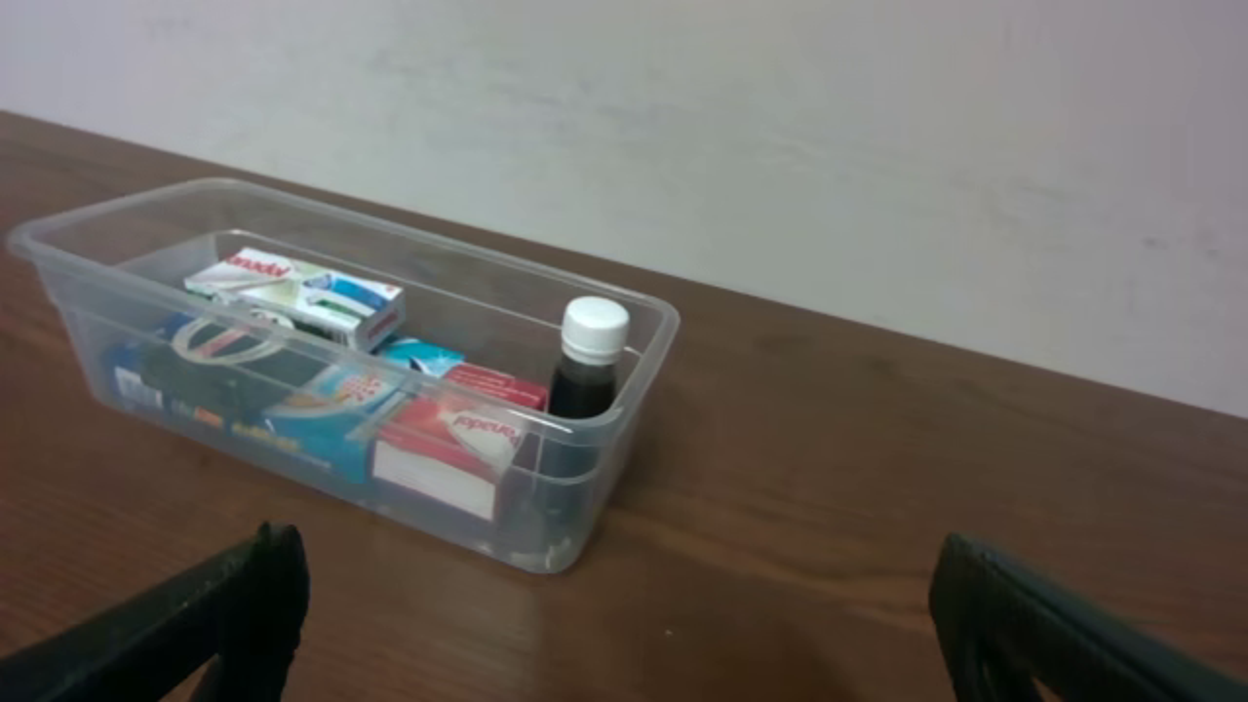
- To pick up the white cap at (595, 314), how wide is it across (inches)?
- 1 in.
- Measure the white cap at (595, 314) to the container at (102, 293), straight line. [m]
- 0.24 m.
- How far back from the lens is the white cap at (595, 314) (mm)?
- 284 mm.
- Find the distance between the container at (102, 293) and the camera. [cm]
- 30 cm.
